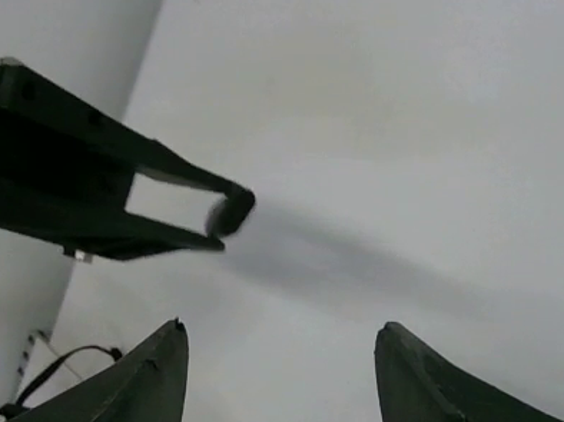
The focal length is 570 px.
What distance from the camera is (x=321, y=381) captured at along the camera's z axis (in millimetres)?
526

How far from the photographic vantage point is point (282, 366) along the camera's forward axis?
1.855ft

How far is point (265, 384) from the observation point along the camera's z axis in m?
0.575

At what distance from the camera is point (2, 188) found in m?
0.260

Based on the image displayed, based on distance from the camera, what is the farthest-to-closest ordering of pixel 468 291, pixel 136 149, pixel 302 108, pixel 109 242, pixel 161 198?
pixel 161 198
pixel 302 108
pixel 468 291
pixel 109 242
pixel 136 149

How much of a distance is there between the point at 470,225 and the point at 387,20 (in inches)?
9.88

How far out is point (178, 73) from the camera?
0.868 metres

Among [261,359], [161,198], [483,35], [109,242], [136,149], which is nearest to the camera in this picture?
[136,149]

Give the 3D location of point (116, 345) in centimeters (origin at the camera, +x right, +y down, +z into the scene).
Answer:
(-23.5, 19.2, 79.4)

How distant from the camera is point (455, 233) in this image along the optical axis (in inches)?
18.57

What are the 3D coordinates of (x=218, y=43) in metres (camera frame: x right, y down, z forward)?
(-0.089, -0.235, 0.811)

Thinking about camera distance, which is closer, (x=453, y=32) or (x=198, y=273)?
(x=453, y=32)

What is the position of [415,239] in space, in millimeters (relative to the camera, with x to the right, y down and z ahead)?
(119, 26, 498)

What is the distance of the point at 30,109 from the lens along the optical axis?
26.6 centimetres

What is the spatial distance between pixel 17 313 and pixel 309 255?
2.160ft

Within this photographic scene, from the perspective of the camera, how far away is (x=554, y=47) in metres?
0.456

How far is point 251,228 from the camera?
0.657m

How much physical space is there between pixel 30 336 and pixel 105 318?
269 mm

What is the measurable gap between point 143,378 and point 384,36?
0.550 metres

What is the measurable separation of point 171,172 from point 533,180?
0.953ft

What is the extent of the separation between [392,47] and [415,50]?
0.030m

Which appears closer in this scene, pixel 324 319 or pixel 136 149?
pixel 136 149

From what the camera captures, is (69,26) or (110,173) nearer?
(110,173)
